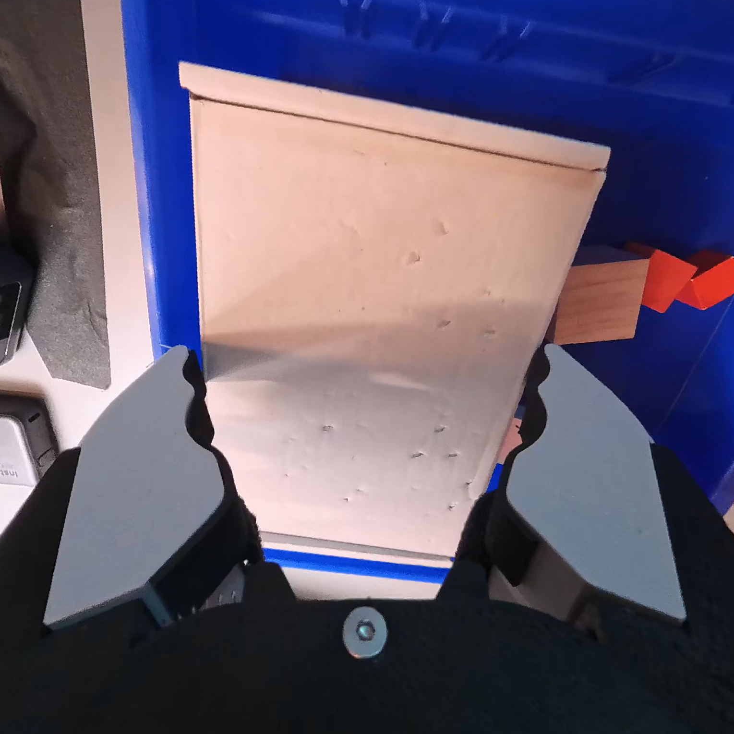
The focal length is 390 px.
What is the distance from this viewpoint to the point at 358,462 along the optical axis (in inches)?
5.52

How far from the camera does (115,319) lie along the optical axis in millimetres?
233

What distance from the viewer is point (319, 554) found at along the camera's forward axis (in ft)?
0.57

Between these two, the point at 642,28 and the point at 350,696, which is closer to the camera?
the point at 350,696

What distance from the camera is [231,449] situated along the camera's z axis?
13.9cm

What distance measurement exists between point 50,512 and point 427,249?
0.10 metres

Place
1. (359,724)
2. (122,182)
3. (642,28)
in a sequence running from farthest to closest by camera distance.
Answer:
1. (122,182)
2. (642,28)
3. (359,724)

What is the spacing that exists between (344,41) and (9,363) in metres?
0.27

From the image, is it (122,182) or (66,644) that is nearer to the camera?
(66,644)

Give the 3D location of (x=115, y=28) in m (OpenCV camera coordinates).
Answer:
(-0.112, -0.151, 0.173)

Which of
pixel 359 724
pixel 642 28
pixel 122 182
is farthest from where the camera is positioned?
pixel 122 182

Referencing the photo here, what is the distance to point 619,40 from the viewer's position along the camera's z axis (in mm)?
112

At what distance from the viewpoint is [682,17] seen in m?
0.10

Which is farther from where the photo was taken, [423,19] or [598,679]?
[423,19]

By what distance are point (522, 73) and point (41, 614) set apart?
197mm

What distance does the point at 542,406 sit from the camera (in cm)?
9.4

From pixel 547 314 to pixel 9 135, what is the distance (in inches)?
10.27

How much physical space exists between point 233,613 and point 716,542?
0.250 feet

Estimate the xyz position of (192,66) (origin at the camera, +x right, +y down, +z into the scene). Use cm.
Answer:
(-4.0, -6.9, 8.8)

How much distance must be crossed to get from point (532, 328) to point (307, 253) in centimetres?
6.9

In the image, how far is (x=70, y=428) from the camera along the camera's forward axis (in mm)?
268

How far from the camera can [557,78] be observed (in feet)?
0.46

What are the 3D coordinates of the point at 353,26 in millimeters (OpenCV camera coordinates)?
(-4, -112, 126)
